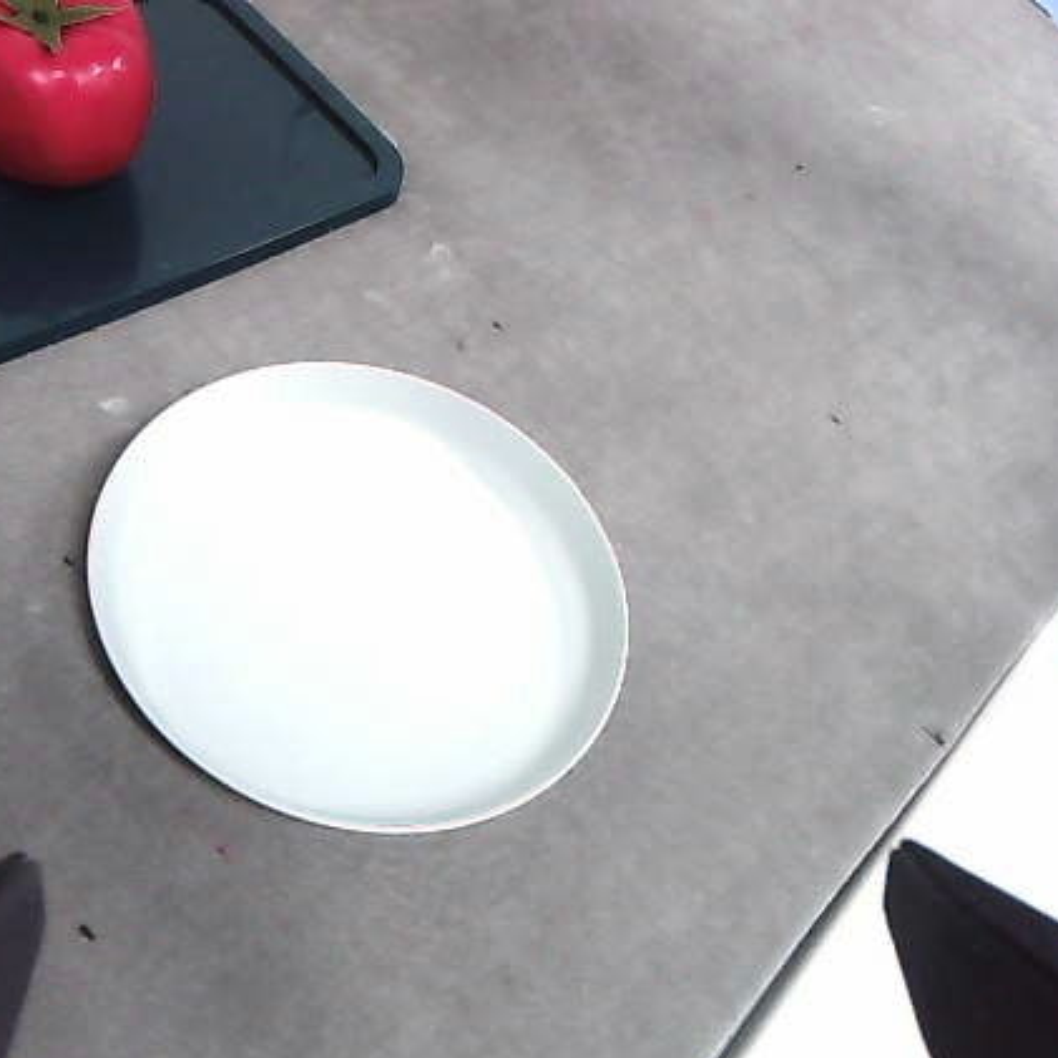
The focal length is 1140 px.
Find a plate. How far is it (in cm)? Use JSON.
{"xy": [358, 591], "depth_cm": 40.4}
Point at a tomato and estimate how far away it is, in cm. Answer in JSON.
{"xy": [43, 81], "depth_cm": 41.4}
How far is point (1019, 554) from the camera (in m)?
0.531
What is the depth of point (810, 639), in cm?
46.2
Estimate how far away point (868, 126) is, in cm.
69.3
